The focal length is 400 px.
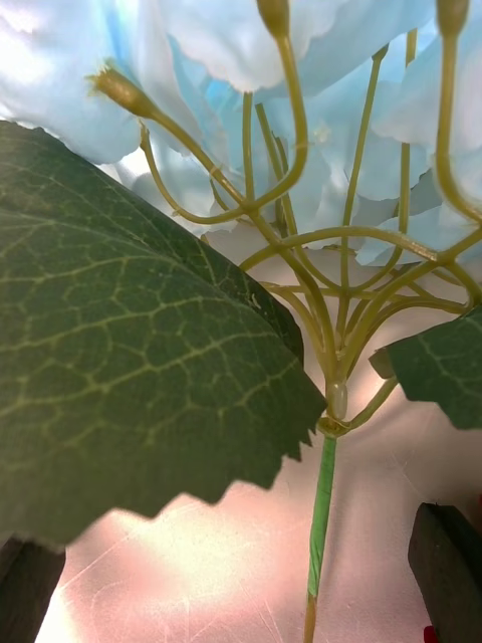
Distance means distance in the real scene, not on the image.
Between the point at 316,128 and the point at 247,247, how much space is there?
0.120 ft

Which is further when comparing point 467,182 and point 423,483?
point 423,483

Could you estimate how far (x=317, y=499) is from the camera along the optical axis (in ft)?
0.355

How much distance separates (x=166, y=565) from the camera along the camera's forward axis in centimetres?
10.8

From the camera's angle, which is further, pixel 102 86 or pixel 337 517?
pixel 337 517

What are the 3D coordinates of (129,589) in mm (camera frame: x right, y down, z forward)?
(-30, 74, 107)

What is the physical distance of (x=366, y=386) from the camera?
0.112 meters

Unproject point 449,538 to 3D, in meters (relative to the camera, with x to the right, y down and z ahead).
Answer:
(0.046, 0.047, 0.085)

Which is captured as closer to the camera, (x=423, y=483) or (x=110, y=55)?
(x=110, y=55)

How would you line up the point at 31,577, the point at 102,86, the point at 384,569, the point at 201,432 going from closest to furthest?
1. the point at 201,432
2. the point at 102,86
3. the point at 31,577
4. the point at 384,569

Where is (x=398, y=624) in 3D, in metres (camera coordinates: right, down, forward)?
(0.043, 0.082, 0.105)

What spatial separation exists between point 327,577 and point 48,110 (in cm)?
12.6

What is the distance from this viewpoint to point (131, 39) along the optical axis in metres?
0.056

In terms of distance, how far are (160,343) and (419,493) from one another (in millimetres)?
98

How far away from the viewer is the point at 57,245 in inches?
2.05

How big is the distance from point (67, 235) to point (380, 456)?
98 mm

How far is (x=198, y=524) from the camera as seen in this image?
0.357 feet

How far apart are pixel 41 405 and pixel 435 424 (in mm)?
108

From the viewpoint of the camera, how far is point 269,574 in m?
0.107

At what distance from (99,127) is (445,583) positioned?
0.115m

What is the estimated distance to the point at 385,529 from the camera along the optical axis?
0.108m

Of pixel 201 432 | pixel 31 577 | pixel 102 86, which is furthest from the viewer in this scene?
pixel 31 577

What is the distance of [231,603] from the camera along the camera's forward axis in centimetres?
10.7
